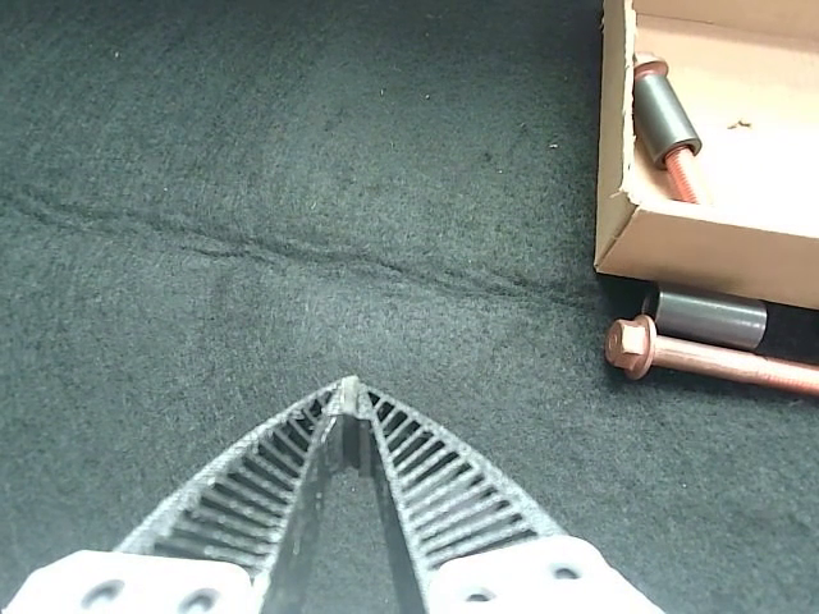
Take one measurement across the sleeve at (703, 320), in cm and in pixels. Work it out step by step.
Physical size ≈ 1.5 cm
Edges: (700, 341), (709, 293)
Apparent size = √((709 − 700)² + (341 − 293)²) = 49 px
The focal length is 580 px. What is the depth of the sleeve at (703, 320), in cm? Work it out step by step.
Distance from the camera = focal length × physical size ÷ apparent size = 580 × 1.5 ÷ 49 = 17.8 cm
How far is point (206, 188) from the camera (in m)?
0.20
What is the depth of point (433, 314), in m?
0.19
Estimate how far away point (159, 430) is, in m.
0.17
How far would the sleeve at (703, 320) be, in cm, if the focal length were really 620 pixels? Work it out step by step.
Distance from the camera = focal length × physical size ÷ apparent size = 620 × 1.5 ÷ 49 = 19.0 cm
